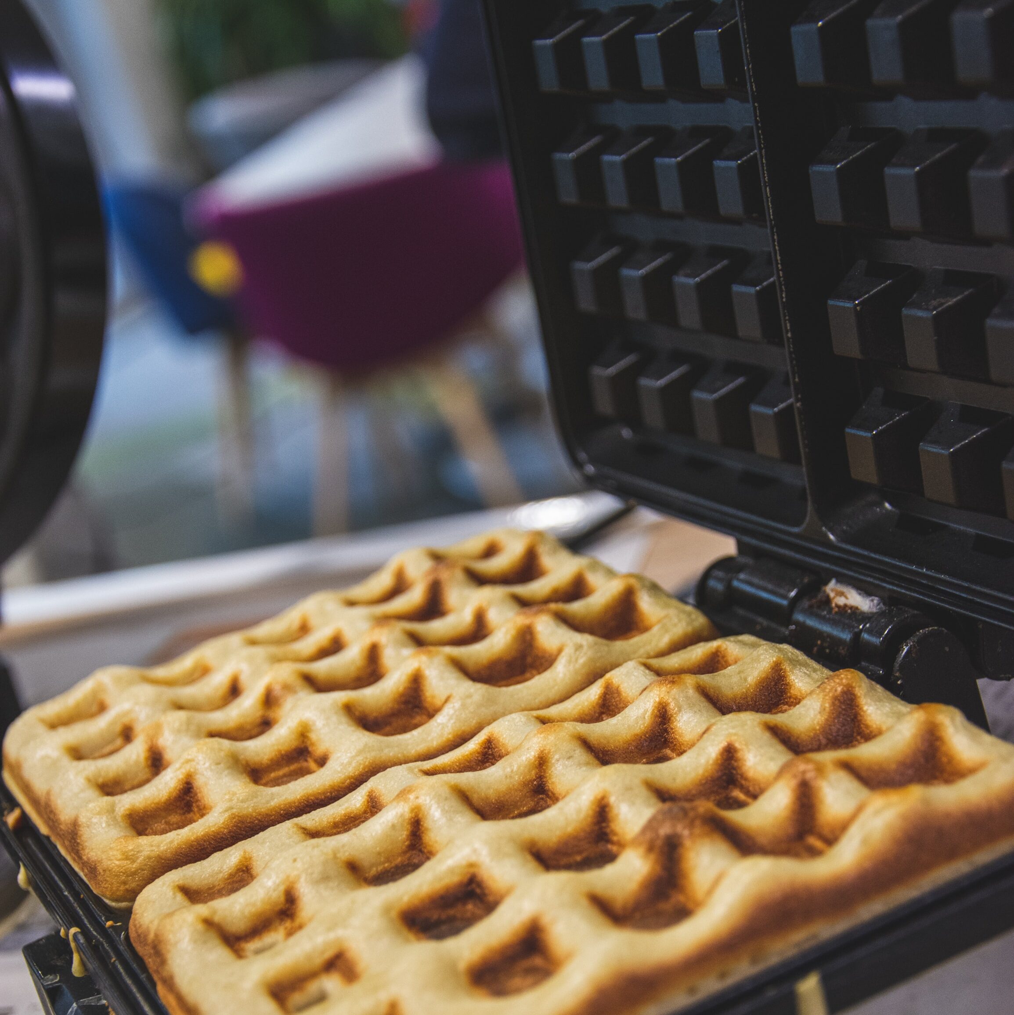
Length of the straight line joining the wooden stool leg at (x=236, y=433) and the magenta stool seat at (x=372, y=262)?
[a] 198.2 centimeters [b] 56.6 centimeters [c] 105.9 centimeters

b

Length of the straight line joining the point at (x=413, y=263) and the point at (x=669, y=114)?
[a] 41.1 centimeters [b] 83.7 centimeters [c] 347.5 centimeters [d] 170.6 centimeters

d

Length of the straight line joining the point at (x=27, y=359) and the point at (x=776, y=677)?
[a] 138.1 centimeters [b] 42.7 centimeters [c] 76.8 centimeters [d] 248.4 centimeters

c

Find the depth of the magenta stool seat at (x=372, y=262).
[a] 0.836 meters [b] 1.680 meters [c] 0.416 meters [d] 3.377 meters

d

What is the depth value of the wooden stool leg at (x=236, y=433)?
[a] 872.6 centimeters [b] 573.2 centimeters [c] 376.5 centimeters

c

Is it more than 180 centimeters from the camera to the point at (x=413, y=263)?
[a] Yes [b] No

a

